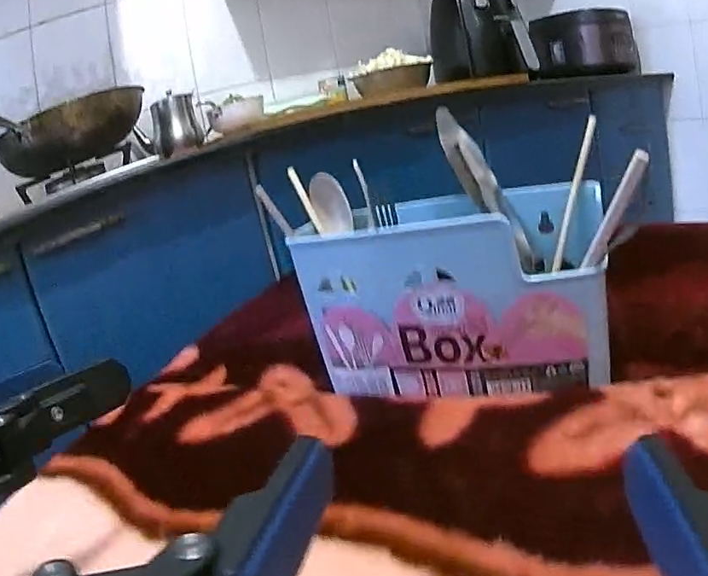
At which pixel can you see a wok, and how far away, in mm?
(70, 130), 764 mm

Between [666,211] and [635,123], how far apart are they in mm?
322

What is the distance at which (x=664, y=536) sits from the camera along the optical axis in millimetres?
73

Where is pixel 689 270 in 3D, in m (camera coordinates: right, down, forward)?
(0.275, -0.017, 0.369)

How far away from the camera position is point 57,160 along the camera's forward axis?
80.8 cm

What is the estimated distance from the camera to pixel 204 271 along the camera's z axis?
0.782 m

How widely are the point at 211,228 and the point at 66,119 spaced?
0.330 m

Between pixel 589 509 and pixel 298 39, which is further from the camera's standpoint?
pixel 298 39

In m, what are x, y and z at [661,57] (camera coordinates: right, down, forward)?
(0.875, -0.711, 1.255)

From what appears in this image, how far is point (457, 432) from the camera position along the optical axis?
26.7 centimetres

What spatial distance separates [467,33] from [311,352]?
104.6 cm

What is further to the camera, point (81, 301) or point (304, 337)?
point (81, 301)

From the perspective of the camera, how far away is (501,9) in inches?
45.62

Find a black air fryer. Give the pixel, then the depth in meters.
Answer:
(478, 30), 1.165 meters

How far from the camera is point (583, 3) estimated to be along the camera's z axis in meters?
1.414

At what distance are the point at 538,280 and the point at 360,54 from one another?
1.287 metres

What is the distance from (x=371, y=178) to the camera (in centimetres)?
89.0

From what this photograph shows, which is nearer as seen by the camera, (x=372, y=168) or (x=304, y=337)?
(x=304, y=337)

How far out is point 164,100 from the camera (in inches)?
42.26
